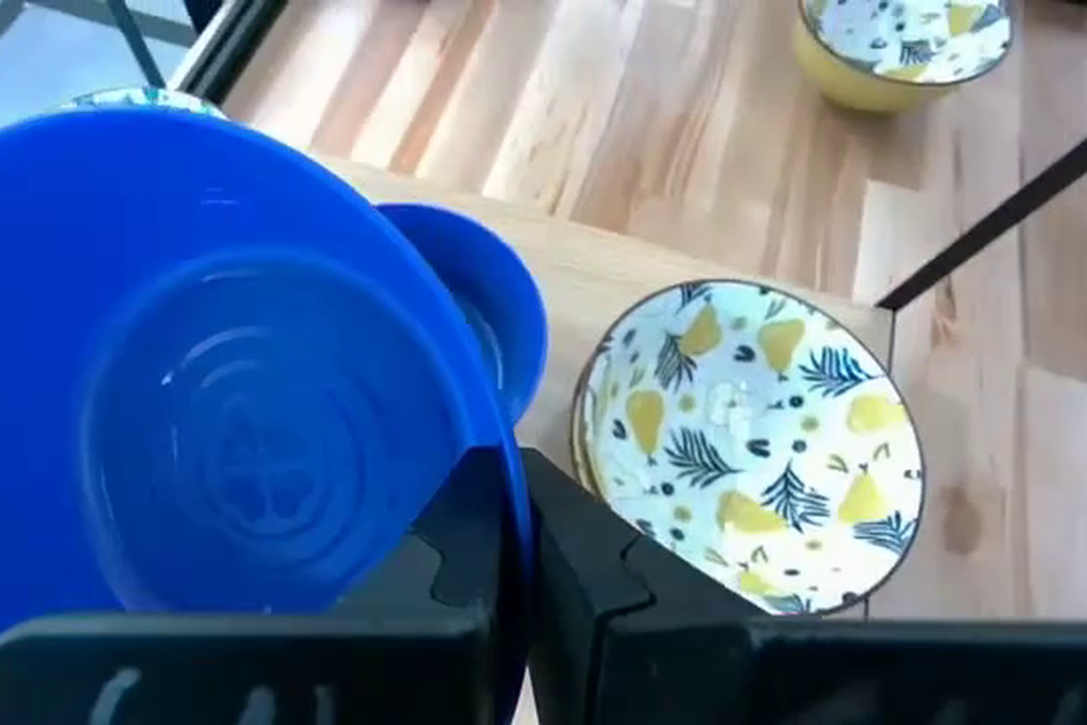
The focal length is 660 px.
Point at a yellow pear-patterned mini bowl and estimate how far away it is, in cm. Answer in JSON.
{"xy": [743, 436], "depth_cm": 26.5}
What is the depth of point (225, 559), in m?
0.140
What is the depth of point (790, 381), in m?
0.256
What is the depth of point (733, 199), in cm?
39.3
